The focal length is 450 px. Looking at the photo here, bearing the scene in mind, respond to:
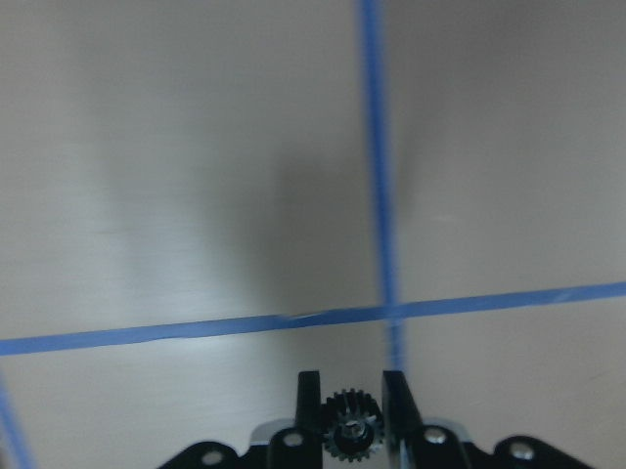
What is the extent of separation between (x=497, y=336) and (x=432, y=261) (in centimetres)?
6.8

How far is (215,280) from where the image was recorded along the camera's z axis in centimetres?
25.6

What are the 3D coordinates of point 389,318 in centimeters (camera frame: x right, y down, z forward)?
(4.4, 4.9, 27.1)

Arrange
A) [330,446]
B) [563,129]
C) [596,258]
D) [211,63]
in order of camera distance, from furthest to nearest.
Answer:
1. [596,258]
2. [563,129]
3. [211,63]
4. [330,446]

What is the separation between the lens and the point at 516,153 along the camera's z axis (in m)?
0.245

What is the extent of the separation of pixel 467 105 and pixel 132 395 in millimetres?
255

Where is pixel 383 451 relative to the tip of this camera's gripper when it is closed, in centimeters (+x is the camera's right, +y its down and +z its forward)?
(2.7, 6.6, 10.0)

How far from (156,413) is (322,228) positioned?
0.516 feet

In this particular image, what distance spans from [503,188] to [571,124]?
0.048 meters

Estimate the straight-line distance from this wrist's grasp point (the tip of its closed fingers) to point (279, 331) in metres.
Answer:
0.114

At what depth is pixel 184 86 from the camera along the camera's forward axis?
223 mm

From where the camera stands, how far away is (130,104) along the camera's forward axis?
0.224m

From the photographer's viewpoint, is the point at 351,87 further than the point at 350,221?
No

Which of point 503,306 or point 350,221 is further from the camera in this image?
point 503,306

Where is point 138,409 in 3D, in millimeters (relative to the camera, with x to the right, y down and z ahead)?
(-110, 108, 280)

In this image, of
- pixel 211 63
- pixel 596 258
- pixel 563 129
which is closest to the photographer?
pixel 211 63

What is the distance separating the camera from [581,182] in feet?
0.827

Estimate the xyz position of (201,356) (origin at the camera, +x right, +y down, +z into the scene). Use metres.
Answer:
(-0.068, 0.072, 0.271)

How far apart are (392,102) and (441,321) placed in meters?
0.133

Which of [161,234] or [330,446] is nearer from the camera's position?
[330,446]

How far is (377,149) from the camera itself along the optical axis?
23.9 cm

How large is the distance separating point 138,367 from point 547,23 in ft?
0.956

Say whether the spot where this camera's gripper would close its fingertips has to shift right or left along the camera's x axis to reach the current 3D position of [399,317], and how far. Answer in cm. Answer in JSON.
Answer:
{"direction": "right", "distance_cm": 3.8}

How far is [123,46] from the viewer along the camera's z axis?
21.5 cm

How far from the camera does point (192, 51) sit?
21.8 centimetres

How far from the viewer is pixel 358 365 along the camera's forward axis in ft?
0.920

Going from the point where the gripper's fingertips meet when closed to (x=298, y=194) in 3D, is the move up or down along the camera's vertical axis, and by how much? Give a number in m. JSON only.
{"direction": "up", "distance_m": 0.080}
